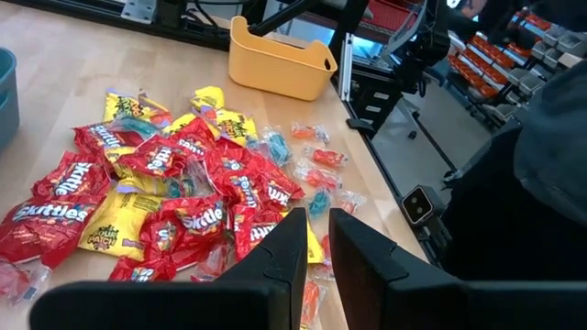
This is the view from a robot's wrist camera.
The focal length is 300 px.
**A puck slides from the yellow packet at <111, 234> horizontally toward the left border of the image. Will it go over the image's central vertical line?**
no

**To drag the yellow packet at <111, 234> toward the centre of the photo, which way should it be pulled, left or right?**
right

